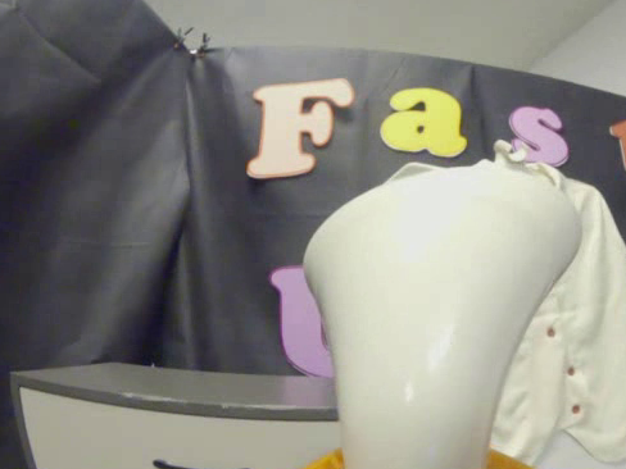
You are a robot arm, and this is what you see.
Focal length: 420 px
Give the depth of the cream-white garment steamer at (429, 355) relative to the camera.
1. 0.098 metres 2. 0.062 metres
1
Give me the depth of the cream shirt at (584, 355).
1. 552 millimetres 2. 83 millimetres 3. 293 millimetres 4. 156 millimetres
1
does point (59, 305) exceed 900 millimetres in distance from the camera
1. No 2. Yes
1
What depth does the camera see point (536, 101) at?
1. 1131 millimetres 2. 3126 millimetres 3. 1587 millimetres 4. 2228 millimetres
1
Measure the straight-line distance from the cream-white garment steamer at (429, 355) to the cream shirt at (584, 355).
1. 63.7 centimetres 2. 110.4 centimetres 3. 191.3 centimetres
1
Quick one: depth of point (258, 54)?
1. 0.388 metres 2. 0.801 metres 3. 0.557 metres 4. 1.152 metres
4
